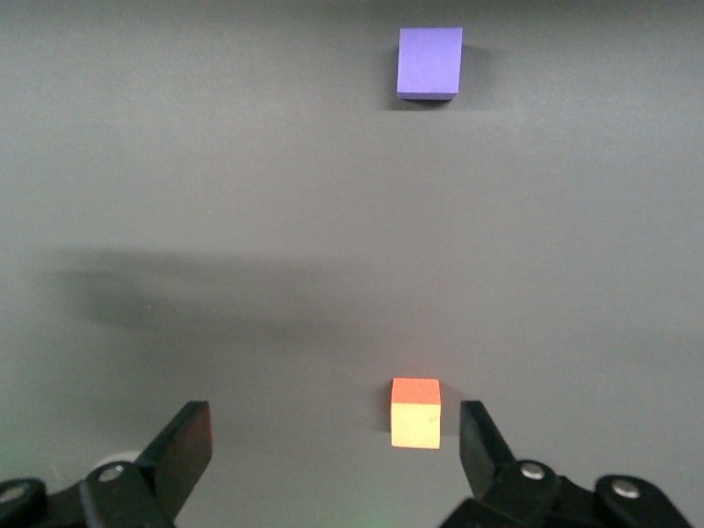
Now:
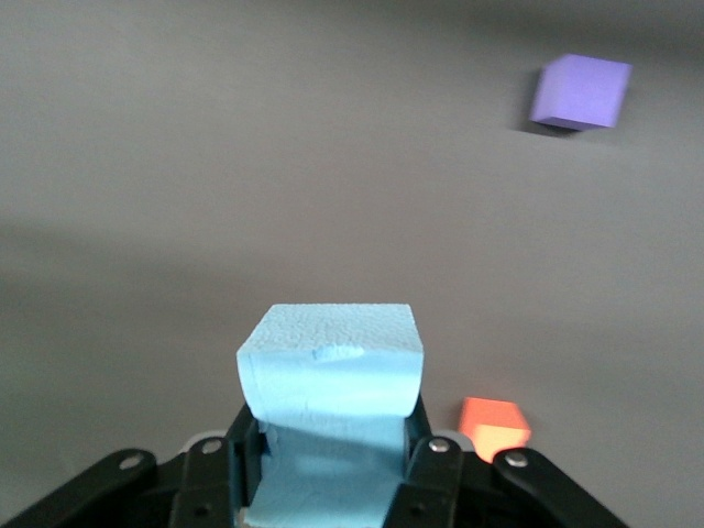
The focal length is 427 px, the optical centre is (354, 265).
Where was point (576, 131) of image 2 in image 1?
[443, 101]
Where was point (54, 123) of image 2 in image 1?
out of view
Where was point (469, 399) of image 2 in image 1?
[396, 380]
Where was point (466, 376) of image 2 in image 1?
[388, 357]
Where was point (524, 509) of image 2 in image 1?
on the gripper
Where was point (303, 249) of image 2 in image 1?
[212, 253]
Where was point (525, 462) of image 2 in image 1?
on the gripper
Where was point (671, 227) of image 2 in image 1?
[564, 182]
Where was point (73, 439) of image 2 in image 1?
[56, 448]
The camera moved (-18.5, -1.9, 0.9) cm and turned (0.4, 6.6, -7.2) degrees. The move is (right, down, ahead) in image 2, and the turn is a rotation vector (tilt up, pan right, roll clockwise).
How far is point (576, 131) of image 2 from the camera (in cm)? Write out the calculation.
Same point in image 1: (443, 101)
Lens distortion: small
Without the rotation = (443, 101) rotated by (-0.4, -6.6, 7.2) degrees = (412, 117)
Parallax in x = 412 - 576 = -164 px
Pixels from centre = 412 - 354 = 58 px
Depth = (focal length * move right - pixels from centre * move ahead) / parallax = (427 * (-18.5) - 58 * 0.9) / (-164) = (-7899.5 - 52.2) / (-164) = -7951.7 / (-164) = 48.5 cm
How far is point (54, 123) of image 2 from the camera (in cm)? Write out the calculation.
Same point in image 1: out of view, so can't triangulate
Depth by eye ~ 51.3 cm
